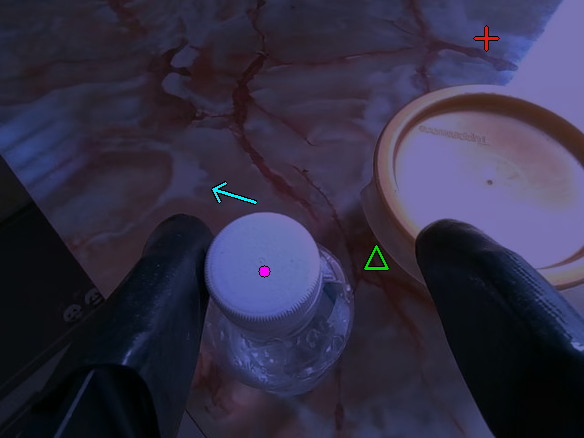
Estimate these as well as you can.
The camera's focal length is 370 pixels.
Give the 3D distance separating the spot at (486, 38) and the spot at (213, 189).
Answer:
277 mm
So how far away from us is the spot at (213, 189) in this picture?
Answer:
266 mm
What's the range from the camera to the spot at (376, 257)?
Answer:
234 mm
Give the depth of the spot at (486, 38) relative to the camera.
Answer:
330 mm
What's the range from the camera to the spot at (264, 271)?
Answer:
86 mm
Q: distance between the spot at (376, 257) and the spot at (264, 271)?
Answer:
160 mm
